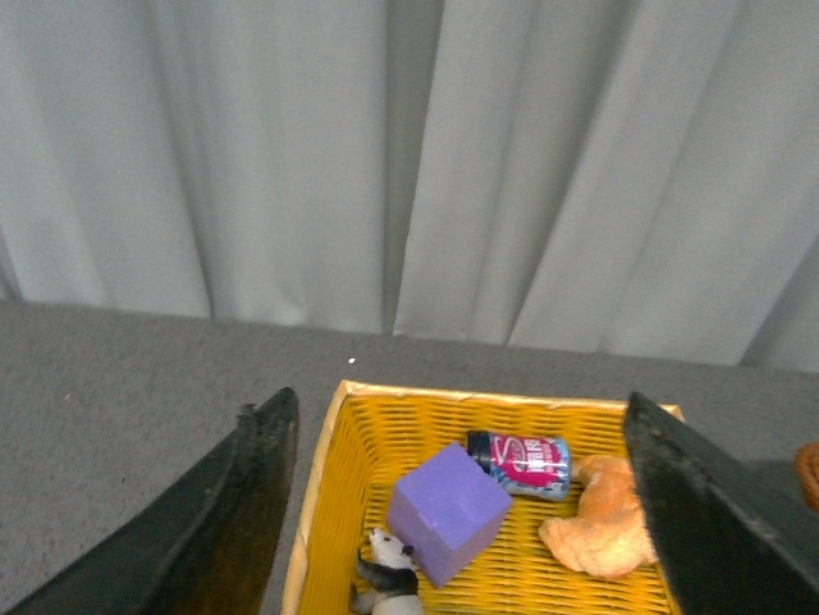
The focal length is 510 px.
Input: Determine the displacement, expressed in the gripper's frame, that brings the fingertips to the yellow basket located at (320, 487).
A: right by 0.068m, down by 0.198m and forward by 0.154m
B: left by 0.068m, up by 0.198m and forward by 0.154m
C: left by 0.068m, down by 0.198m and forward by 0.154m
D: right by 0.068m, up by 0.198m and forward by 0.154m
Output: C
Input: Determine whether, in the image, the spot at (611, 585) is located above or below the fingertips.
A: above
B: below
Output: B
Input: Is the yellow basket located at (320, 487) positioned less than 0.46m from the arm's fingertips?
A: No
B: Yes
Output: B
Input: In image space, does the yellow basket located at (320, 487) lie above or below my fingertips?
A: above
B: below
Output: B
